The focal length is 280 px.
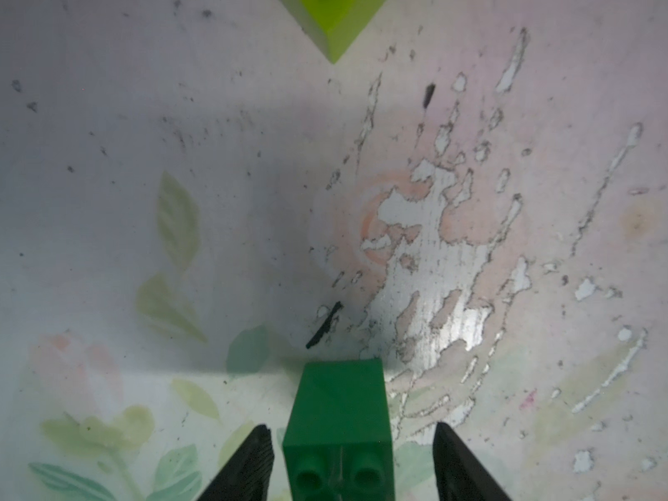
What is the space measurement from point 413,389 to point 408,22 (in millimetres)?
120

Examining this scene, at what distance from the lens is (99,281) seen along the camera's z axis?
0.113 meters

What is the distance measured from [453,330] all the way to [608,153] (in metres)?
0.074

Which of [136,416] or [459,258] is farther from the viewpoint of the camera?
[136,416]

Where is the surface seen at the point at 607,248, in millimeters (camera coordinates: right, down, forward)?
(97, -1, 93)

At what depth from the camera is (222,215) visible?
103 millimetres

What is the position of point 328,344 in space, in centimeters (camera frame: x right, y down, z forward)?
(-0.2, 3.5, 11.0)

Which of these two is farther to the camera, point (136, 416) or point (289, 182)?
point (136, 416)

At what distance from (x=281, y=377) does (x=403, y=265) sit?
0.066 meters

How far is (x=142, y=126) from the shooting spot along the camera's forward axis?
9.9cm

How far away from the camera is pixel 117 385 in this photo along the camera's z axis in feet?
0.405

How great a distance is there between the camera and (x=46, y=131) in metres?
0.103

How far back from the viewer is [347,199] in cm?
9.8

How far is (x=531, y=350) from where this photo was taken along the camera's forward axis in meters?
0.103

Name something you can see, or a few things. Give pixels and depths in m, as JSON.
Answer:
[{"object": "smooth-sided green brick", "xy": [340, 403], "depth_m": 0.089}]

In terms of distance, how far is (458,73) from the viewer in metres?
0.087

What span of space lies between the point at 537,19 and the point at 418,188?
5.4 cm
